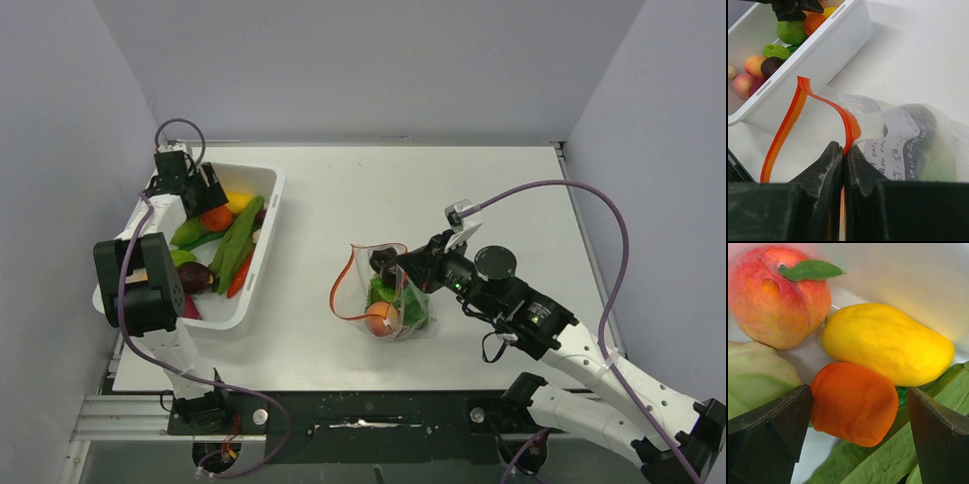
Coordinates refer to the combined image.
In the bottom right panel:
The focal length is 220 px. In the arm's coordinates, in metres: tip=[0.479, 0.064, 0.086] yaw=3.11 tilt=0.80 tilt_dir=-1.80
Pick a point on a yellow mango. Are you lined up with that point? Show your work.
Yellow mango: at (888, 343)
Where the gripper would land, going straight down: (858, 390)
Gap right in the image ≈ 0.026 m
Gap up in the image ≈ 0.032 m
Image right, in the arm's axes = (cos(yaw), sin(yaw)) = (cos(3.11), sin(3.11)) = (-1.000, 0.032)
Image up, in the arm's axes = (-sin(yaw), cos(yaw)) = (-0.032, -1.000)
Move = gap right * image right + gap up * image up = 0.026 * (-1.000, 0.032) + 0.032 * (-0.032, -1.000) = (-0.027, -0.031) m
Target = tip + move = (0.479, 0.064) + (-0.027, -0.031) = (0.452, 0.033) m
Distance to move = sqrt((-0.027)^2 + (-0.031)^2) = 0.041 m
Lined up (within 0.02 m)? 0.041 >= 0.02, so no
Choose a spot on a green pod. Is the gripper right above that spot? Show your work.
Green pod: at (951, 388)
Where the gripper would land, going straight down: (858, 390)
Gap right in the image ≈ 0.086 m
Gap up in the image ≈ -0.008 m
Image right, in the arm's axes = (cos(yaw), sin(yaw)) = (cos(3.11), sin(3.11)) = (-1.000, 0.032)
Image up, in the arm's axes = (-sin(yaw), cos(yaw)) = (-0.032, -1.000)
Move = gap right * image right + gap up * image up = 0.086 * (-1.000, 0.032) + (-0.008) * (-0.032, -1.000) = (-0.086, 0.011) m
Target = tip + move = (0.479, 0.064) + (-0.086, 0.011) = (0.393, 0.075) m
Distance to move = sqrt((-0.086)^2 + 0.011^2) = 0.087 m
Lined up (within 0.02 m)? 0.087 >= 0.02, so no
